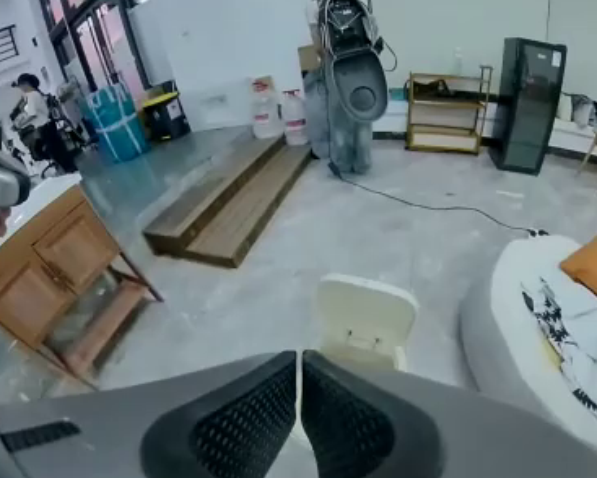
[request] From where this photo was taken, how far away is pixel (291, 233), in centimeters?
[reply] 149.0 cm
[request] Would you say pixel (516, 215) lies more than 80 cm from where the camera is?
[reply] yes
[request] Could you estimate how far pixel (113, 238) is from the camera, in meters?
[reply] 0.919 m
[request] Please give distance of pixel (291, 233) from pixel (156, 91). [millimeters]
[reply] 3172 mm
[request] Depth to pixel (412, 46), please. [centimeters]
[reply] 180.9 cm
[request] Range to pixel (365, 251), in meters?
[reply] 1.275 m
